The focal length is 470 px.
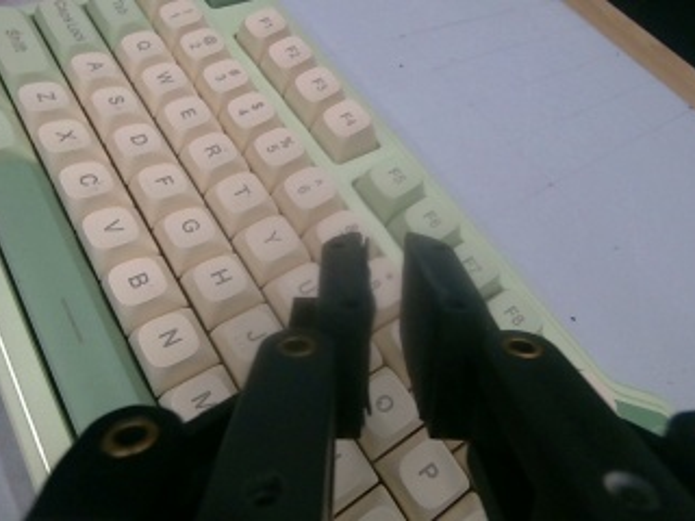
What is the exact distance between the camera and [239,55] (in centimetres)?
18.2

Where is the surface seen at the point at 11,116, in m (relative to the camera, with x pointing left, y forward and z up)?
(0.107, 0.148, 0.046)

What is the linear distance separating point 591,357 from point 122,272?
16.7 cm

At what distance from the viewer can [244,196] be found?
5.69 inches

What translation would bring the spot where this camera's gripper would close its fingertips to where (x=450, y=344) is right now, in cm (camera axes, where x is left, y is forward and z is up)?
(-0.9, -3.5, -0.7)

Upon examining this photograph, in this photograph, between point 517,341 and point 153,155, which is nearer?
point 517,341

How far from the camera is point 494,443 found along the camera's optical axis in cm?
7.1

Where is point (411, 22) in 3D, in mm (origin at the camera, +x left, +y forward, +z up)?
(-38, 278, 141)

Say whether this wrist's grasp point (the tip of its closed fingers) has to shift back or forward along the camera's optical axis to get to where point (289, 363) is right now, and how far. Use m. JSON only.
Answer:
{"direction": "back", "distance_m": 0.043}

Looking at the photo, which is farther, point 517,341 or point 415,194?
point 415,194

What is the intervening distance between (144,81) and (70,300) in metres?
0.084

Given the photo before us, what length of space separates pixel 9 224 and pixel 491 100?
0.225 m

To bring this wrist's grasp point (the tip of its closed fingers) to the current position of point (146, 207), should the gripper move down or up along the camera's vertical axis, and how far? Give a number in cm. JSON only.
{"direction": "up", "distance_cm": 2.2}

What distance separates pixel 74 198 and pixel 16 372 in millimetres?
49

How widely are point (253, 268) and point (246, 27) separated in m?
0.104

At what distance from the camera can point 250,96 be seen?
0.535 ft

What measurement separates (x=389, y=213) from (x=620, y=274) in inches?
4.81

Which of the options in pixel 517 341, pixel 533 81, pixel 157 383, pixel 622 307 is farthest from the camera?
pixel 533 81

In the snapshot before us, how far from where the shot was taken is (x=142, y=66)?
167 millimetres

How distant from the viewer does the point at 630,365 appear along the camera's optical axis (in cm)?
18.3

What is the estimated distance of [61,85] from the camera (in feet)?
0.513

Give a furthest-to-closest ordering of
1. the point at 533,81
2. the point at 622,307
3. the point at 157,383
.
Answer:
the point at 533,81, the point at 622,307, the point at 157,383

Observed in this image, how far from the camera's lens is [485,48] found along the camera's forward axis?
11.05 inches

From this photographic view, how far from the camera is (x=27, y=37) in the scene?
162 millimetres

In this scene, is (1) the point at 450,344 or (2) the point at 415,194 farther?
(2) the point at 415,194

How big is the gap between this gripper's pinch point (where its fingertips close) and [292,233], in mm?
40

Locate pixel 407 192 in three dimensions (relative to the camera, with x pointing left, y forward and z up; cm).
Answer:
(-1.9, 15.1, 2.2)
